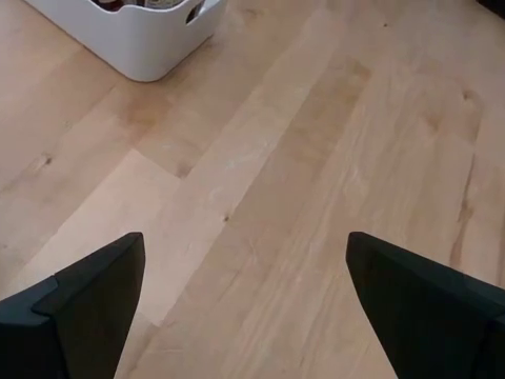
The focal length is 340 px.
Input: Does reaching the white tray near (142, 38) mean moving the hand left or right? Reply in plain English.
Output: To center on the white tray near (142, 38), the arm must translate left.
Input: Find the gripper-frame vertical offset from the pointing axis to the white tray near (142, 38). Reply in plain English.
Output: The up/down move of the end effector in its own frame that lines it up with the white tray near (142, 38) is 3.0 inches up.
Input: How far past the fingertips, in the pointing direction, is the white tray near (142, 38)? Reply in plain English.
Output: Measured along the approach axis, the fingertips are short of the white tray near (142, 38) by 6.8 inches.
